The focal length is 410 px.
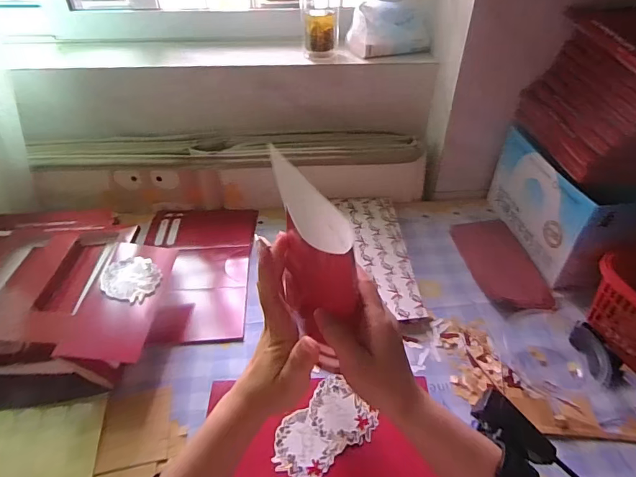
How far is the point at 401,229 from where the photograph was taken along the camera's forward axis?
70.3 centimetres

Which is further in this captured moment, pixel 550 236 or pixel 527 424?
pixel 550 236

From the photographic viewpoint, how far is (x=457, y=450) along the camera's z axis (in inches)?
13.07

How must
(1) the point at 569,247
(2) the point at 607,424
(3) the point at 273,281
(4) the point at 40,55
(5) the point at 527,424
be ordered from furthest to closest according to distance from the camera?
(4) the point at 40,55 → (1) the point at 569,247 → (2) the point at 607,424 → (5) the point at 527,424 → (3) the point at 273,281

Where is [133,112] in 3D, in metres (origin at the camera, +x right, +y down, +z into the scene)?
(-0.355, -0.244, 0.788)

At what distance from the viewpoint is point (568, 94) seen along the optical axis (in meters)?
0.57

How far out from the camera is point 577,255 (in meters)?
0.56

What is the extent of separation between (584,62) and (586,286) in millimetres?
312

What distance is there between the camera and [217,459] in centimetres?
33.8

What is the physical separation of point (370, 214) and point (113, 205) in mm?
459

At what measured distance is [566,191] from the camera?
0.55 meters

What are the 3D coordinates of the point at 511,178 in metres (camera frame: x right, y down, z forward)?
(0.326, -0.101, 0.677)

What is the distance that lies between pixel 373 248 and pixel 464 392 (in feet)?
0.82

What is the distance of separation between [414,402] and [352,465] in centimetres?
15.6

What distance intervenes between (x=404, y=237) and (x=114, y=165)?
1.686 ft

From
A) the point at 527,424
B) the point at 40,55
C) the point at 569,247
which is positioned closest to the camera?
the point at 527,424

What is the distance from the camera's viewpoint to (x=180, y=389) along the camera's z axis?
0.51m

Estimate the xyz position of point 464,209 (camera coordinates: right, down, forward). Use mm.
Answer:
(276, -57, 764)

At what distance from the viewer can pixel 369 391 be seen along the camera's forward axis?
12.99 inches

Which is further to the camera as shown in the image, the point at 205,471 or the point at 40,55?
the point at 40,55

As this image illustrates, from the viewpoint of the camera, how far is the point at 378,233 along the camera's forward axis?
27.28 inches

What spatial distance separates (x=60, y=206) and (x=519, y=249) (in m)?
0.78

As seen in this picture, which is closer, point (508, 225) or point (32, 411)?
point (32, 411)
